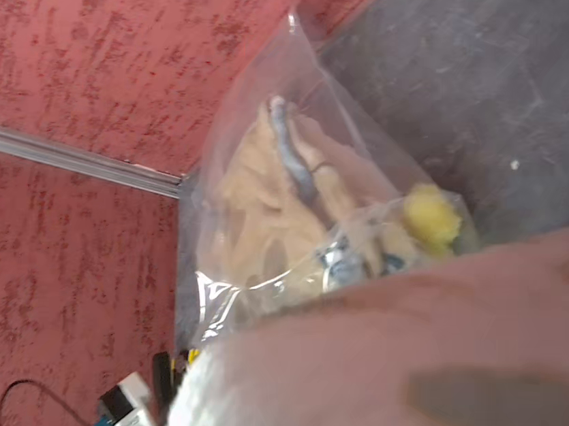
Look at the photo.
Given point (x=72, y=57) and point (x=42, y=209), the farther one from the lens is point (x=42, y=209).
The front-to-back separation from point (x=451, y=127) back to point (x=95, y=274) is 15.4 inches.
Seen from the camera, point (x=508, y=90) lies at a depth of 17.6 inches.
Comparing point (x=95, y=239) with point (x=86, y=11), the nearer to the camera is point (x=86, y=11).
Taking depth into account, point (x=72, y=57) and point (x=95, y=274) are 15.9 inches apart.
